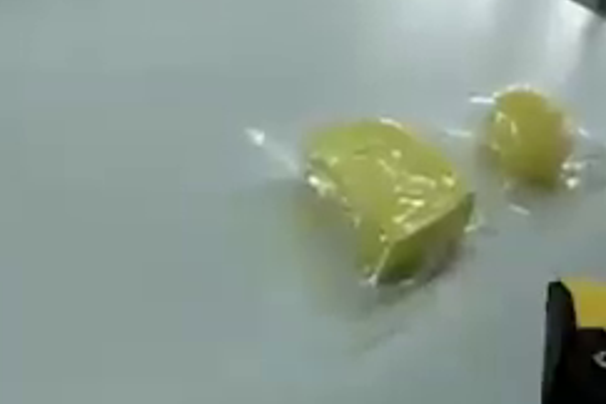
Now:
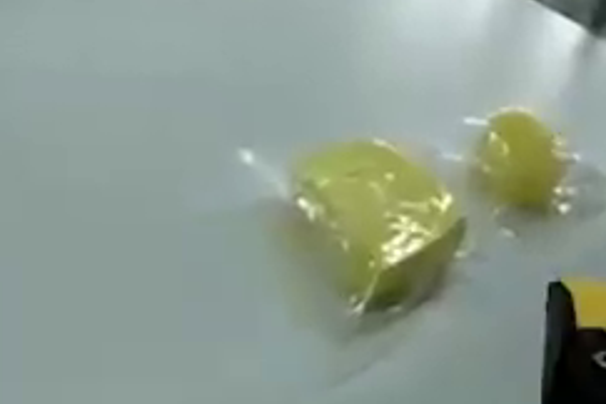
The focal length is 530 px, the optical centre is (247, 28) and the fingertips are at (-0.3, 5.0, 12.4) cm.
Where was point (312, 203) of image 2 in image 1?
[323, 180]
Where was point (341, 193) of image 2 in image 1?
[351, 170]
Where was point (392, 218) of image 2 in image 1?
[403, 192]
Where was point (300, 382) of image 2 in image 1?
[308, 364]
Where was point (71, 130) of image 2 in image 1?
[82, 120]
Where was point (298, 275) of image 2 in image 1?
[308, 252]
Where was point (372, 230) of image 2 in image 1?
[383, 205]
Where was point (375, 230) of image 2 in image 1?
[386, 205]
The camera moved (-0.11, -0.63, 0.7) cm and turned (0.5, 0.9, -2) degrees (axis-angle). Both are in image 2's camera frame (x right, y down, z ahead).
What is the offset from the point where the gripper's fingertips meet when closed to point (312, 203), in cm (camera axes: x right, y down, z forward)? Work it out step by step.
In image 1: (323, 180)
Lens distortion: too large to triangulate
Depth by eye ≈ 27.0 cm
Right of the camera ≈ 3.5 cm
Down from the camera ≈ 9.3 cm
Offset = (right, down, depth) − fingertips = (3.5, 9.3, 27.0) − (-0.3, 5.0, 12.4) = (3.8, 4.3, 14.6) cm
Is that point where the fingertips would close? no
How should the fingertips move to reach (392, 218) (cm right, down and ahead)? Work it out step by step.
In image 1: (403, 192)
Lens distortion: too large to triangulate
Depth by eye ≈ 26.2 cm
Right of the camera ≈ 7.7 cm
Down from the camera ≈ 10.1 cm
Offset = (right, down, depth) − fingertips = (7.7, 10.1, 26.2) − (-0.3, 5.0, 12.4) = (8.0, 5.1, 13.8) cm
Is that point where the fingertips would close? no
